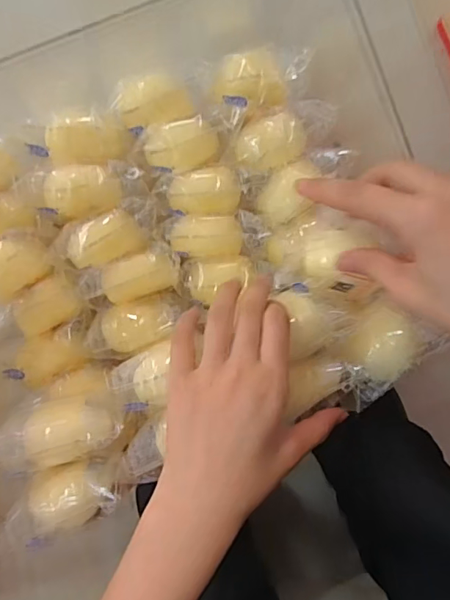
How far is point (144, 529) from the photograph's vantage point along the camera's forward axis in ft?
0.86

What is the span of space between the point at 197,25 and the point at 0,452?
33.6 centimetres

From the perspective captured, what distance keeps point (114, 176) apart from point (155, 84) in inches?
2.90

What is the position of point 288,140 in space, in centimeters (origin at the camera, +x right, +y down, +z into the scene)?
(4.8, -12.2, 37.8)

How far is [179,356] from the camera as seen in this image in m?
0.30

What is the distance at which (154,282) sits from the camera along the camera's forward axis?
1.214 feet

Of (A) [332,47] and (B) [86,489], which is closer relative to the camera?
(B) [86,489]

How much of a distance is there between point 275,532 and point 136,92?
424 mm

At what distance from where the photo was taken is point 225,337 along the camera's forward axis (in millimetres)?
296

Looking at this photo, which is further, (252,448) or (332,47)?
(332,47)

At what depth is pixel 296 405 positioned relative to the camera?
32.0cm

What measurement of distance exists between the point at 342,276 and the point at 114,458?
19.5 centimetres

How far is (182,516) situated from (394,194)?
0.650 feet

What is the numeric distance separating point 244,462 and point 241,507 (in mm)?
24

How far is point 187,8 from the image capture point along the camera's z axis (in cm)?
37.6

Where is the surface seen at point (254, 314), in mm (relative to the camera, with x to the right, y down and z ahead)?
(18, 9, 302)

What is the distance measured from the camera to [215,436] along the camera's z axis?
27.2 cm

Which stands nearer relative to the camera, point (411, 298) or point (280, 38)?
point (411, 298)

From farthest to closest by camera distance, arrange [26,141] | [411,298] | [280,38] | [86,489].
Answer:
[280,38] → [26,141] → [86,489] → [411,298]

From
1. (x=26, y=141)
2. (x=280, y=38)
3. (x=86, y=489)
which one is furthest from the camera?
(x=280, y=38)

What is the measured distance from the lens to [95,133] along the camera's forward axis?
0.36m

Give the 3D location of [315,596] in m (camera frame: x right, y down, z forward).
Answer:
(0.093, 0.307, 0.505)

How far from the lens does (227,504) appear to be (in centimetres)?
26.1
